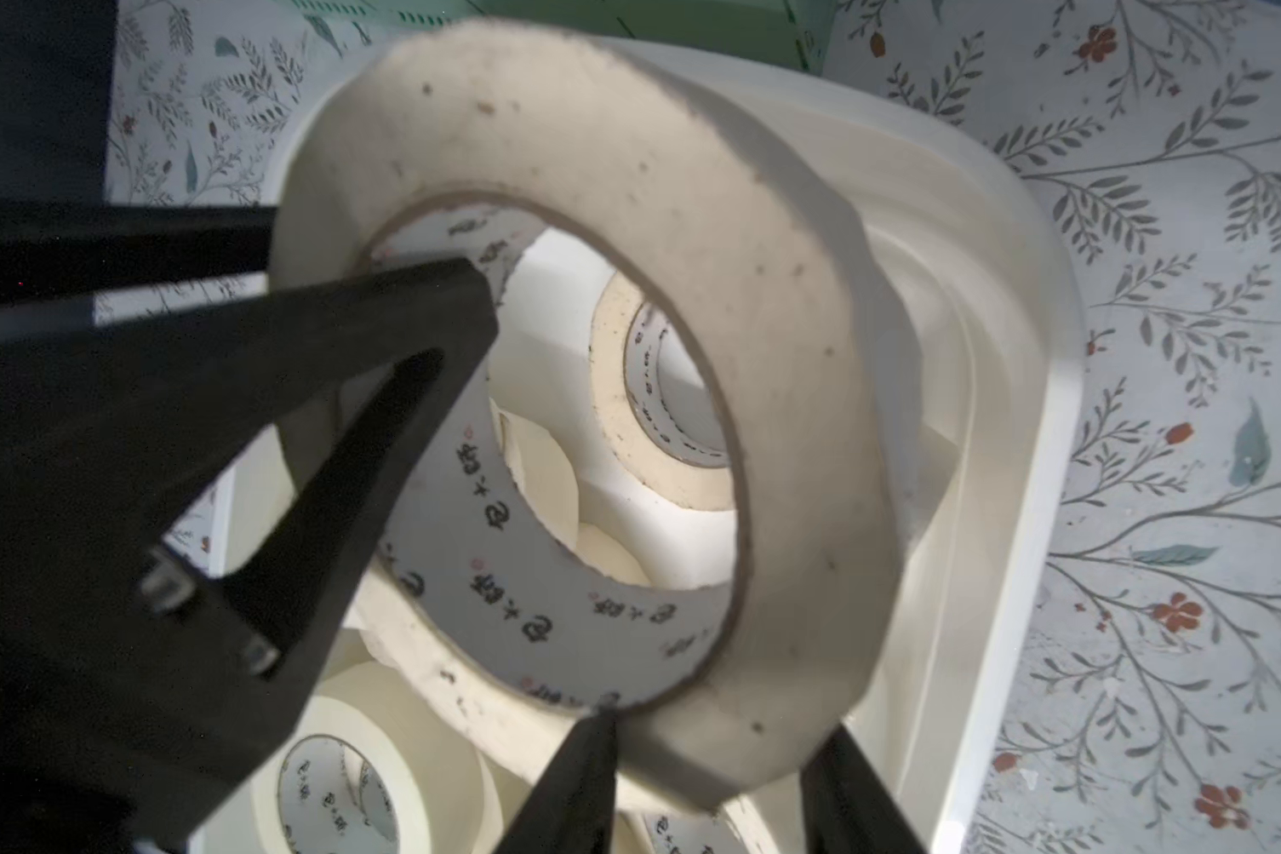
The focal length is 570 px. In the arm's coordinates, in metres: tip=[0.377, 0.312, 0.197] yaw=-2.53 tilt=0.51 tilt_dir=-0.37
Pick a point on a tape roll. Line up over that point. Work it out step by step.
Tape roll: at (368, 810)
Where the gripper would land: (717, 750)
Offset right in the picture ≈ -0.243 m
Offset up in the picture ≈ -0.157 m
Picture right, in the arm's axes = (cos(yaw), sin(yaw)) = (cos(-2.53), sin(-2.53)) = (-0.819, -0.574)
Picture up, in the arm's axes = (-sin(yaw), cos(yaw)) = (0.574, -0.819)
Move = offset right × picture right + offset up × picture up = -0.243 × (-0.819, -0.574) + (-0.157) × (0.574, -0.819) = (0.109, 0.268) m
Goal = tip + move = (0.377, 0.312) + (0.109, 0.268) = (0.486, 0.580) m
Length of the move = √(0.109² + 0.268²) = 0.289 m
Lined up before moving (within 0.02 m)? 0.289 ≥ 0.02, so no
